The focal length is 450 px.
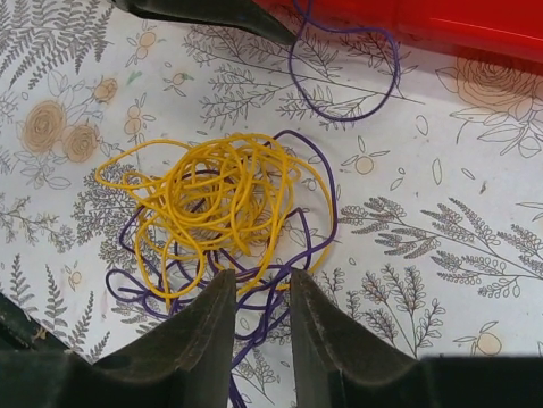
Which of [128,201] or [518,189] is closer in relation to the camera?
[518,189]

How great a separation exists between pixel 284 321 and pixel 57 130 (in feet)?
0.690

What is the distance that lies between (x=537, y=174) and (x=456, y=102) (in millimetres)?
50

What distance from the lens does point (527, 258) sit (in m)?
0.190

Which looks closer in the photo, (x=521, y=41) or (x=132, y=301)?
(x=521, y=41)

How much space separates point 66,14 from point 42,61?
40 mm

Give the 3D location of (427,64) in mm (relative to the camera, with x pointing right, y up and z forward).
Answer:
(78, 70, 226)

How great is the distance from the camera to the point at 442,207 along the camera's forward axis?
0.207m

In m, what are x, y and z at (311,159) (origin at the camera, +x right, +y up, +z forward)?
(0.021, 0.023, 0.237)

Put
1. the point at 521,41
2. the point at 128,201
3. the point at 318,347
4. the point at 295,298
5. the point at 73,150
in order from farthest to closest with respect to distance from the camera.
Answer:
the point at 73,150 > the point at 128,201 > the point at 521,41 > the point at 295,298 > the point at 318,347

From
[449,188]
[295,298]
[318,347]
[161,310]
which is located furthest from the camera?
[161,310]

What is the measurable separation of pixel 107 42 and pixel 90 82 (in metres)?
0.030

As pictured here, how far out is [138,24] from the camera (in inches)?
12.00

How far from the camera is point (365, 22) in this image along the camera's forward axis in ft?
0.702

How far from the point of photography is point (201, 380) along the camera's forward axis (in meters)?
0.075

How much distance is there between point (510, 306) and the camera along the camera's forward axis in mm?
188

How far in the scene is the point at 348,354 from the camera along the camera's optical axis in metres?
0.079

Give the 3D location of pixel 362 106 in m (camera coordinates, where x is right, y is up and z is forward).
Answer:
(0.047, 0.050, 0.233)

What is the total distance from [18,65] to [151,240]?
195mm

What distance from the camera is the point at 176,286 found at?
0.814 feet

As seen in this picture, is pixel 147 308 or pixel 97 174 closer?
pixel 147 308

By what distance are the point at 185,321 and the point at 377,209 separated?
0.467 feet

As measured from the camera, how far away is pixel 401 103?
0.226 m
